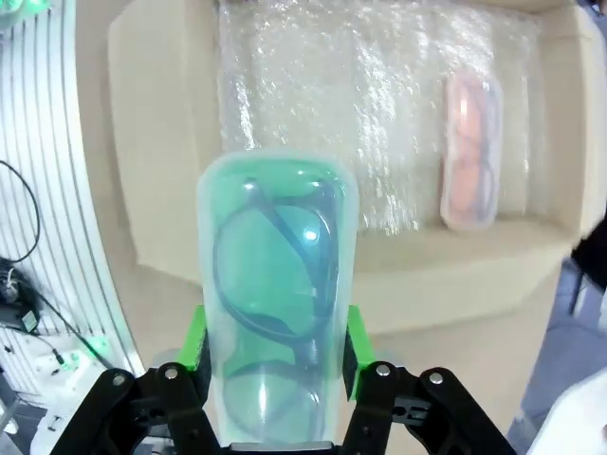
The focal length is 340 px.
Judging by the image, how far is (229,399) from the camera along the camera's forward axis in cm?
13.2

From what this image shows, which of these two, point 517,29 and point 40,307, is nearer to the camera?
point 517,29

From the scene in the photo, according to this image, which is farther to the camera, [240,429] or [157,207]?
[157,207]

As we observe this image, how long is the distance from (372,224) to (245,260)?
0.241 metres

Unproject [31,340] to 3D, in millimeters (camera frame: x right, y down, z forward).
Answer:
(-571, 223, 530)

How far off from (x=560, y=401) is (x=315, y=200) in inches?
31.39

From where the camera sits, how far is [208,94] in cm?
24.3

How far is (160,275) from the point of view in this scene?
0.358 meters

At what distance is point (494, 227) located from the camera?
33.0 cm

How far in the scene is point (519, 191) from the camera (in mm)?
350

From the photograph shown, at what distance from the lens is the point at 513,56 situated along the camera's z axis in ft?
0.992

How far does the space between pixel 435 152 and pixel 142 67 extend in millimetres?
287

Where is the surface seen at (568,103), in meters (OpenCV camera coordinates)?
(0.277, -0.137, 0.263)

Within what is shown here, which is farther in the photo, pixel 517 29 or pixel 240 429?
pixel 517 29

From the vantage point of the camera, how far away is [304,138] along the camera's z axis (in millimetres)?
320

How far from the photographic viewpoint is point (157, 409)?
9.0cm

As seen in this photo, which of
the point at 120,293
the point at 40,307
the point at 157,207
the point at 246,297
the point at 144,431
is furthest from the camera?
the point at 40,307

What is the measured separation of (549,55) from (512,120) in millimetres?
93

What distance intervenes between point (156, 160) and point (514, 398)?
646mm

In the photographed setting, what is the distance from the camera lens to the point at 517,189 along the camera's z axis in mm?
350

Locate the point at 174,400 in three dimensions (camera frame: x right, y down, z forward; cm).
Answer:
(-3.8, 4.8, 8.6)

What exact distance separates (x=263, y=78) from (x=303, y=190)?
0.726 feet

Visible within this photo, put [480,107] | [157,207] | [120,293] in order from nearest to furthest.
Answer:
[157,207] < [480,107] < [120,293]
